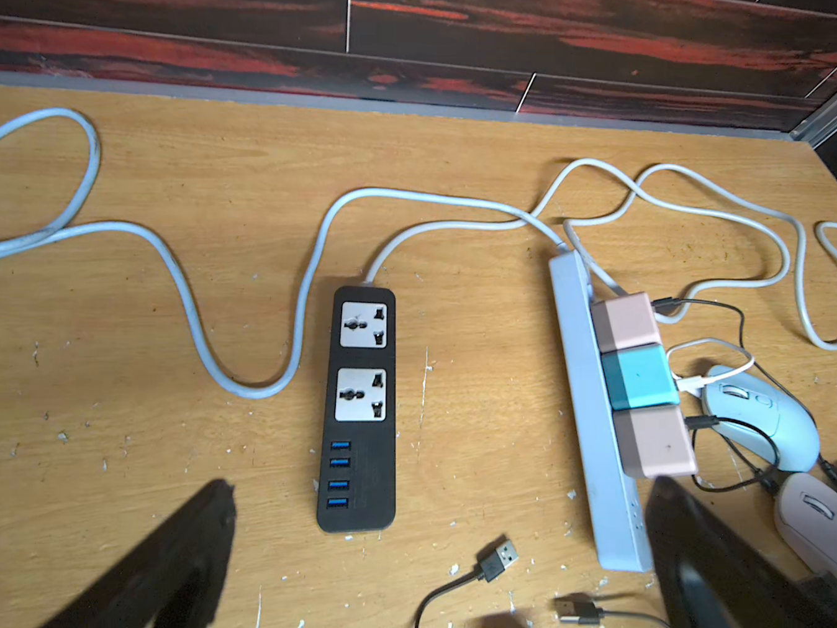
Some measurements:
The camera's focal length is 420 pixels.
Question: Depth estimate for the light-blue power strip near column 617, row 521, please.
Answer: 27.2 cm, roughly.

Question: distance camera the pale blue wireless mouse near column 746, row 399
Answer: Looks like 35.6 cm.

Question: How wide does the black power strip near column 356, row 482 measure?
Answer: Close to 4.7 cm.

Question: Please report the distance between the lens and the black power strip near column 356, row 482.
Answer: Estimated at 26.4 cm.

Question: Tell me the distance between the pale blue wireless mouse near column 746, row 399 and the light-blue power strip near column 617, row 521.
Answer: About 17.5 cm, straight-line.

